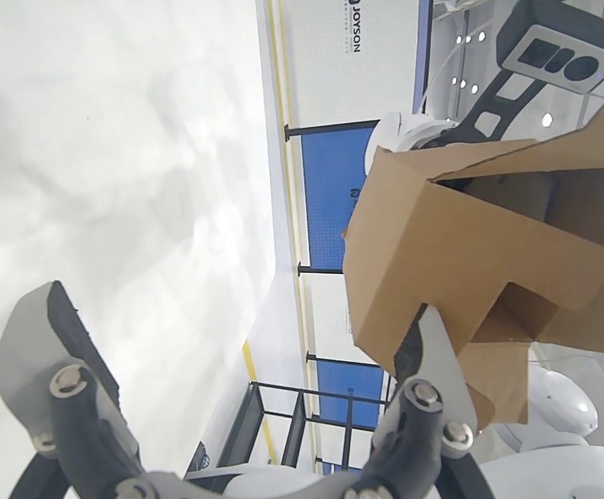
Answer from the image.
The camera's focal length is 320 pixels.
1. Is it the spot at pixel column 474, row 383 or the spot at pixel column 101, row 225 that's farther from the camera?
the spot at pixel column 101, row 225
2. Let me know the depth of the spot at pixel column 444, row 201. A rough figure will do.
approx. 12 centimetres
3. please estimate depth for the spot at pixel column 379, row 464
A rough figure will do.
approx. 7 centimetres
